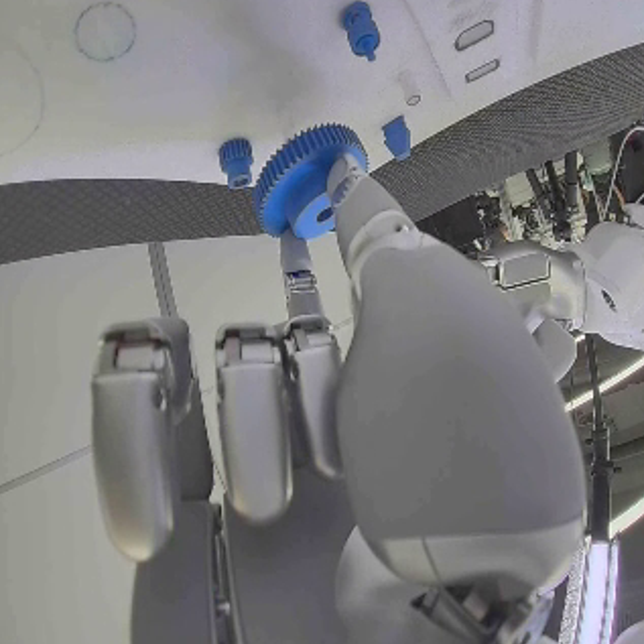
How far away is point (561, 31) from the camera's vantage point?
0.090 m

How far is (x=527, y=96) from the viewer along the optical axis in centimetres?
18.3

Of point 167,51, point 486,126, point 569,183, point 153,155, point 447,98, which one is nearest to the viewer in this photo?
point 167,51

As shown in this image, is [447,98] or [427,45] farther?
[447,98]

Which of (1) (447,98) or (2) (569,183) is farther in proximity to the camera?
(2) (569,183)

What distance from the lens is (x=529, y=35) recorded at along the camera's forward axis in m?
0.100

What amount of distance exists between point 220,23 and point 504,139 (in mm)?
358

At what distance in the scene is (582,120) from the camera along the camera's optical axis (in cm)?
24.0

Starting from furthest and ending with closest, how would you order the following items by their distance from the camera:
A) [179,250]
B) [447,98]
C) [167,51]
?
[179,250]
[447,98]
[167,51]

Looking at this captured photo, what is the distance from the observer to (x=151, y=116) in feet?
0.368

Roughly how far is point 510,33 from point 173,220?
29.1 centimetres

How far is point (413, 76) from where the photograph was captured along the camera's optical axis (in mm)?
142

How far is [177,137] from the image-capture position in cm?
13.5

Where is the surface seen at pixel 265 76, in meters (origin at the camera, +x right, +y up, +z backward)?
(-0.033, 0.099, -0.118)

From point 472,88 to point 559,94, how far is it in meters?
0.151

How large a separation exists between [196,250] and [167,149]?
2.795ft

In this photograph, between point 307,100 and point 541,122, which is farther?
point 541,122

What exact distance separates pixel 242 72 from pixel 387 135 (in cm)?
12.7

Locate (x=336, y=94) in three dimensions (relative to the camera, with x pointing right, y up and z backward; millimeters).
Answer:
(6, 112, -147)

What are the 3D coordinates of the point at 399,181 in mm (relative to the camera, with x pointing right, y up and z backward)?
(103, 154, -345)

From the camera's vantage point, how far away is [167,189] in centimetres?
18.4

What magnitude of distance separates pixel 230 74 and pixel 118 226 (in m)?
0.162

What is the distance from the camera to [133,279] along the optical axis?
2.502 ft
